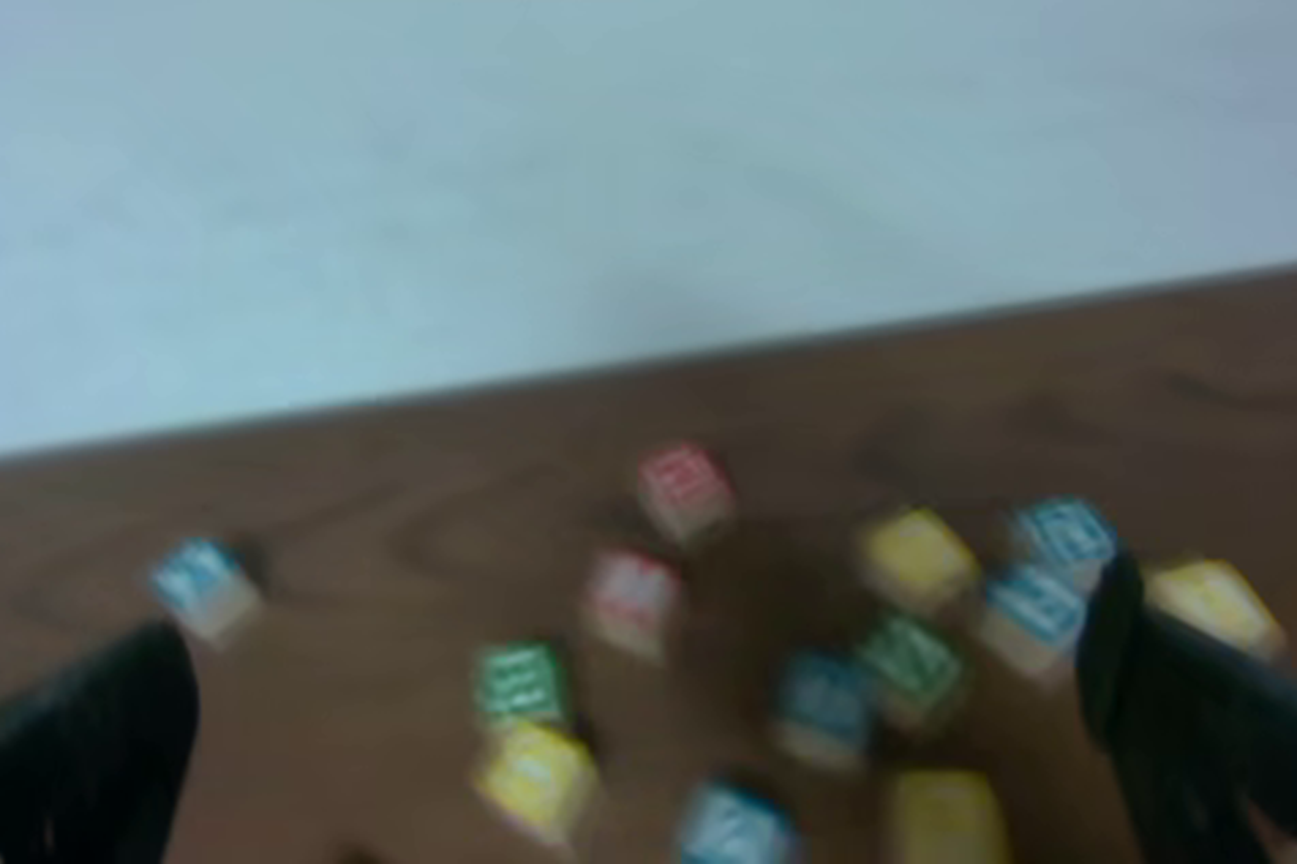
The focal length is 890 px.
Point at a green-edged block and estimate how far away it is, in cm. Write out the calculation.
Location: (519, 690)
Edge pixels: (477, 686), (561, 683)
Size in the image = √((561 - 477)² + (686 - 683)²) = 84 px
Actual size ≈ 3.5 cm
Depth = focal length · actual size / size in the image = 890 · 3.5 / 84 = 37.1 cm
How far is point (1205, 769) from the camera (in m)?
0.08
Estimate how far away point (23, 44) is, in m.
0.36
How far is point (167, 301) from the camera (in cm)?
46.1
